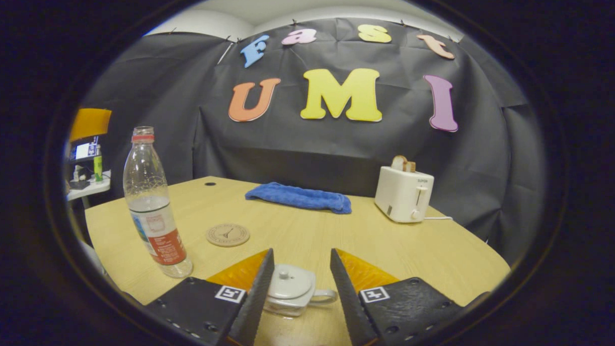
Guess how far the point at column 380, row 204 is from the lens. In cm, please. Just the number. 49.3
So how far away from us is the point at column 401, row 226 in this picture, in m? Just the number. 0.360
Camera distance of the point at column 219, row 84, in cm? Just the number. 83.7
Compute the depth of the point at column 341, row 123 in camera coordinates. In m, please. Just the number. 0.624
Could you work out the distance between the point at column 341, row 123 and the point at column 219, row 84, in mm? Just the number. 920
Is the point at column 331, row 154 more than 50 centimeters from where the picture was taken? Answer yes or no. yes
